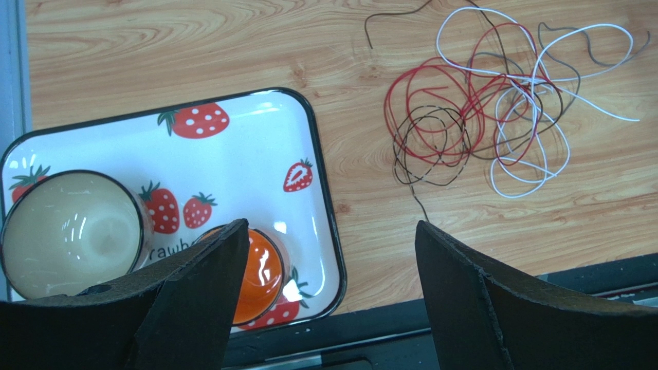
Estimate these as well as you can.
Given the bowl seen at (78, 224) and the orange cup, the object more distant from the gripper's fingertips is the bowl.
Horizontal move in the image needed to bring the bowl seen at (78, 224) to the strawberry-print tray seen at (218, 155): right.
Sliding the bowl seen at (78, 224) over to the strawberry-print tray seen at (218, 155) would move it in the image in this vertical direction: up.
